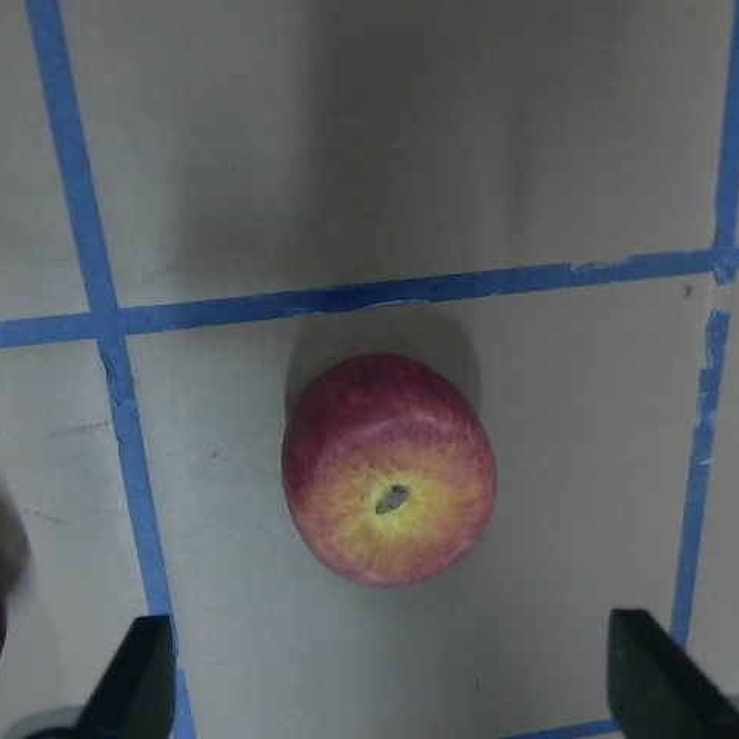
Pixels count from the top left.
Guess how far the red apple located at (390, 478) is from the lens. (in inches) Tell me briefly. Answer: 8.9 inches from the camera.
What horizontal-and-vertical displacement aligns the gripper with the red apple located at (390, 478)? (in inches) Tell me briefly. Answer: 0.2 inches to the right and 0.7 inches up should do it.
